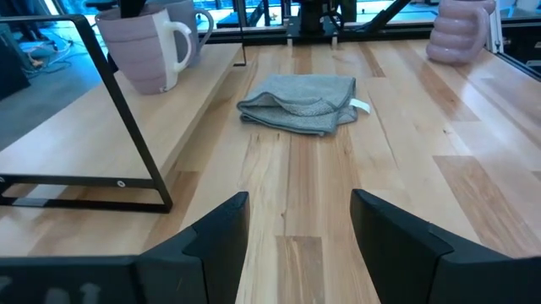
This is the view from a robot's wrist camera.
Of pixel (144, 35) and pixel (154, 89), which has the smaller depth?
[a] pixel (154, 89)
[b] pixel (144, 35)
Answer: b
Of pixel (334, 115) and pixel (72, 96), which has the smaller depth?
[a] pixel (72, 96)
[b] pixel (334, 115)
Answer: b
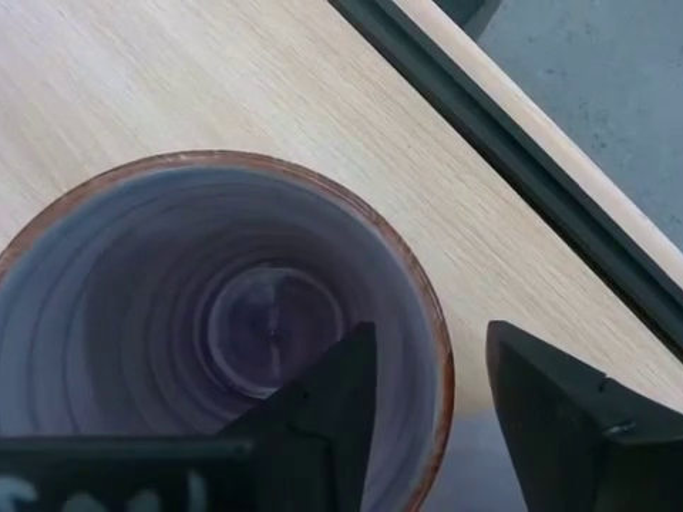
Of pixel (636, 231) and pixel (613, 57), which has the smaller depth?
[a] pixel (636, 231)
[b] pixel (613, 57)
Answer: a
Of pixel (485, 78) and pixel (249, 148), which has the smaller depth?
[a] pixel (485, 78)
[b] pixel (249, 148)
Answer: b
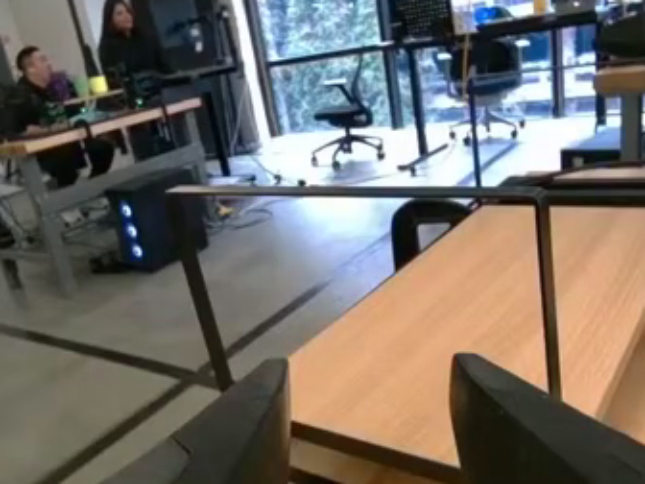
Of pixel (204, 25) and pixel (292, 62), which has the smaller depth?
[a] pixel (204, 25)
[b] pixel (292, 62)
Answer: a
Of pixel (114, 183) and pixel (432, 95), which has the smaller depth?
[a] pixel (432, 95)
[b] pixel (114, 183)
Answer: b
